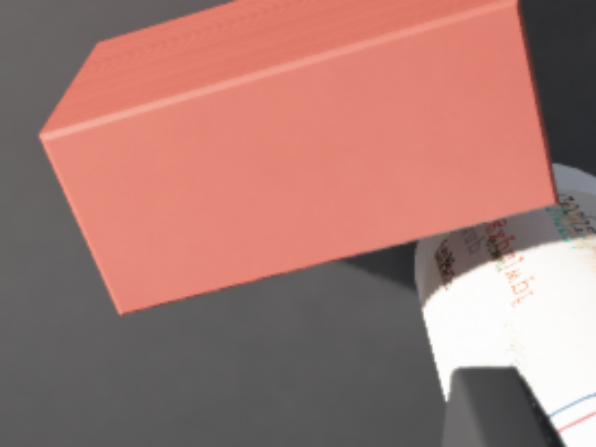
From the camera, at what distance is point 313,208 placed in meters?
0.16

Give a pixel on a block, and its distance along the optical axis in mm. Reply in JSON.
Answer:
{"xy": [304, 127], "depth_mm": 154}

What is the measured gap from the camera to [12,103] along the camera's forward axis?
21.2cm

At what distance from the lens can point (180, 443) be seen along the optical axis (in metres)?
0.26

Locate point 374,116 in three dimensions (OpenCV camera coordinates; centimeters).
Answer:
(1.3, -1.9, 15.3)

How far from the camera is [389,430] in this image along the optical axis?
26.3 centimetres

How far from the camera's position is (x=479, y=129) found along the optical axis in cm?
15.5

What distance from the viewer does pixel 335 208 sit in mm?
162

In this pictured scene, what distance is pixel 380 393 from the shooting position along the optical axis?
25.6cm

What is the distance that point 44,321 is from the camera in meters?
0.24
